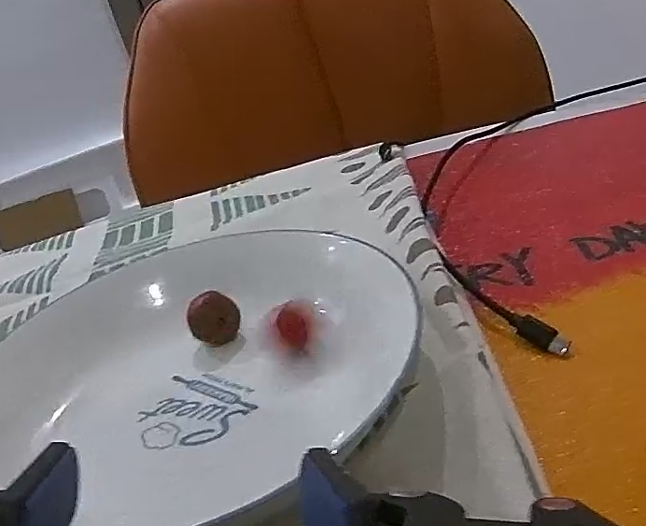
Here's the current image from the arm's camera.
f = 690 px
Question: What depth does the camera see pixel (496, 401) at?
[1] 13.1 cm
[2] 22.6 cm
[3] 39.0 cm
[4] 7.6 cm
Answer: [2] 22.6 cm

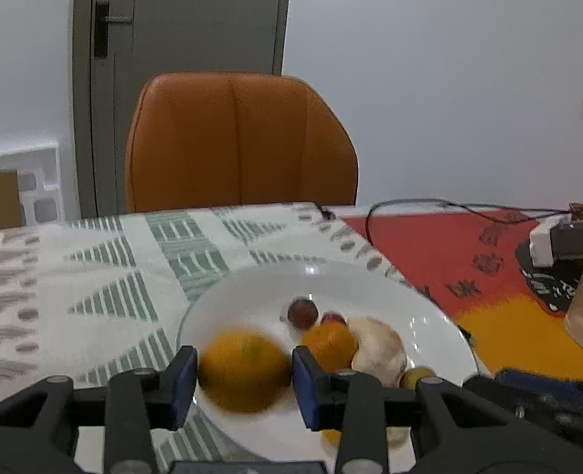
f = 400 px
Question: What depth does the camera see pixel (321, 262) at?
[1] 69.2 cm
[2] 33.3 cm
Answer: [2] 33.3 cm

